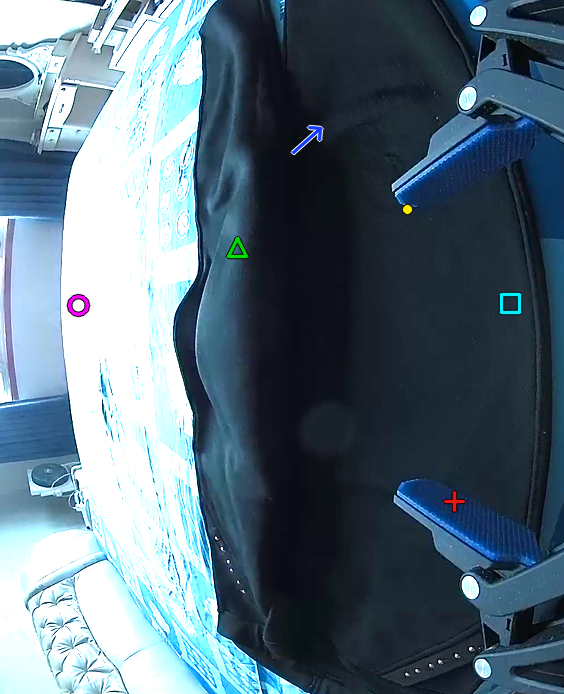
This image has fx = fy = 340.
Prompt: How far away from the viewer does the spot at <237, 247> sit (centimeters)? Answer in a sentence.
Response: The spot at <237, 247> sits about 23.0 cm away.

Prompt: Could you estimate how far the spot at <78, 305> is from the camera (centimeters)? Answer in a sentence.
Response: It's about 95.9 cm away.

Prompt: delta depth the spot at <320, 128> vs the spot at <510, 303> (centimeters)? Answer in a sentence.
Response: It's 7.7 cm deeper.

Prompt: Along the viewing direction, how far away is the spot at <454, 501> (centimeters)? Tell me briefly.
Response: 9.0 cm or so.

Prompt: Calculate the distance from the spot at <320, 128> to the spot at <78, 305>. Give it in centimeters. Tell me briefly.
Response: Somewhere around 101.4 cm.

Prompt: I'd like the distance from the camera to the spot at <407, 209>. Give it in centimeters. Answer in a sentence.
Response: It's roughly 17.6 cm from the lens.

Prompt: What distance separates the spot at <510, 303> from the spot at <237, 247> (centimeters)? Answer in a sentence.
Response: That's roughly 17.6 cm.

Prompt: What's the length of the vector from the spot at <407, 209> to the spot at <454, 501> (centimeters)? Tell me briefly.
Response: About 15.6 cm.

